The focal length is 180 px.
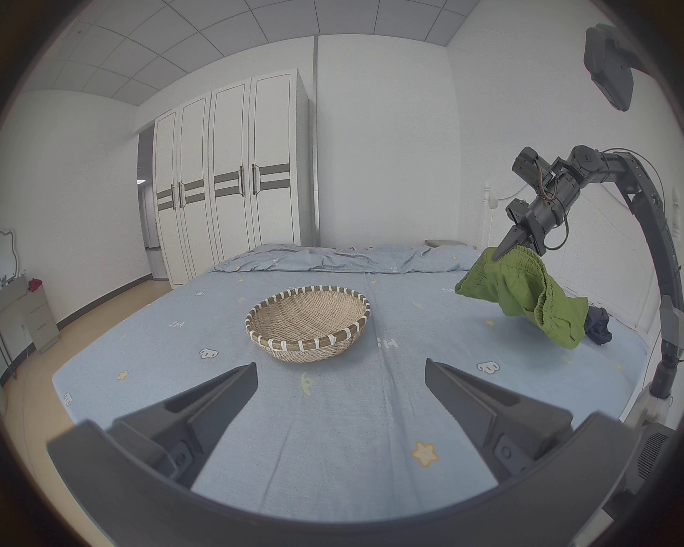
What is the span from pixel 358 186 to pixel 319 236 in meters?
0.649

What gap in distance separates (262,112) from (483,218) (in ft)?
6.491

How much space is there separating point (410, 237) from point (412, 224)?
14.0cm

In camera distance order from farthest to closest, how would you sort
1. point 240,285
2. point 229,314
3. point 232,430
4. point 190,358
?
point 240,285
point 229,314
point 190,358
point 232,430

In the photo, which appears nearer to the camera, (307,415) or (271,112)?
(307,415)

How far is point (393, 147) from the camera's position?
1.600 meters

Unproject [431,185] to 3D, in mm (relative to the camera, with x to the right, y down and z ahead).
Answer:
(937, -927, 1697)

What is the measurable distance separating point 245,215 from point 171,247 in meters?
0.969

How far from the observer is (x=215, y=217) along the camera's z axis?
1.349 meters

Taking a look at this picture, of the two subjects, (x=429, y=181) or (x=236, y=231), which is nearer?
(x=236, y=231)

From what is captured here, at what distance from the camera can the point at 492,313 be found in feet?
1.592

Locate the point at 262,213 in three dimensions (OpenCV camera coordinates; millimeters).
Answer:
(-622, -472, 1344)

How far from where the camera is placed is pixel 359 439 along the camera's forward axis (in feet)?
0.656

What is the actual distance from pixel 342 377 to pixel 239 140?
5.595 feet

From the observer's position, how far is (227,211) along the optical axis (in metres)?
1.332

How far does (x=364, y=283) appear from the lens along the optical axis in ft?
2.440

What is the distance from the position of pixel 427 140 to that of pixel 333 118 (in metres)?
0.979

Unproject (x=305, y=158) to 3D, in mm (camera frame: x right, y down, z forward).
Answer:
(-327, -1043, 1486)

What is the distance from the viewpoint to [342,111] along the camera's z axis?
1.492m

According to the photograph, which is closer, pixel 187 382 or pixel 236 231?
pixel 187 382

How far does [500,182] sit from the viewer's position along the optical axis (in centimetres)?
104.7

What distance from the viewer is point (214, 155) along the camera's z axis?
118.1cm

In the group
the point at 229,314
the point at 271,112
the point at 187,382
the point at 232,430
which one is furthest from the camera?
the point at 271,112
